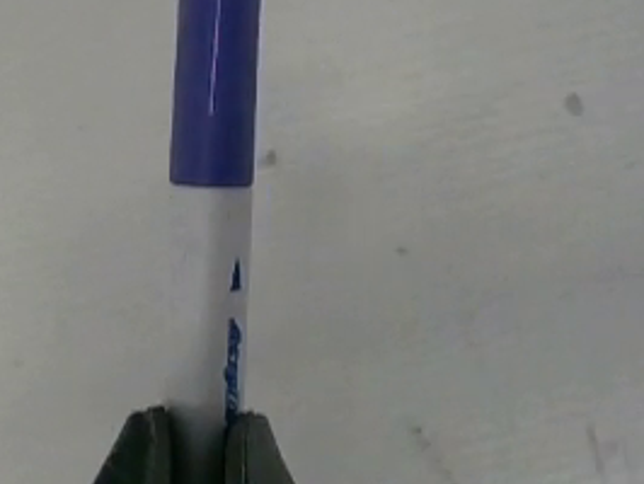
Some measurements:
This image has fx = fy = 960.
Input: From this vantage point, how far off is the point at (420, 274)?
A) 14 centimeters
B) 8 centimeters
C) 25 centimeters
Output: C
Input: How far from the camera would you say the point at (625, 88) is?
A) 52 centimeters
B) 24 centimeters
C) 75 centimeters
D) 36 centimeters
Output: B
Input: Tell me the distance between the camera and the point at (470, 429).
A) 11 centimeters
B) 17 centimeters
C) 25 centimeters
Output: C
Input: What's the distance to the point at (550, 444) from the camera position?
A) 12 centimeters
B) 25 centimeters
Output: B
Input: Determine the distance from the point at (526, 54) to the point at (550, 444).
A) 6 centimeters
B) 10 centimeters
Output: B
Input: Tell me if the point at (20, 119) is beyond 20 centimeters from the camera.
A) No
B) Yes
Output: B
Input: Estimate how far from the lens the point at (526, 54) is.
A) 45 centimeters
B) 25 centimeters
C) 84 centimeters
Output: B
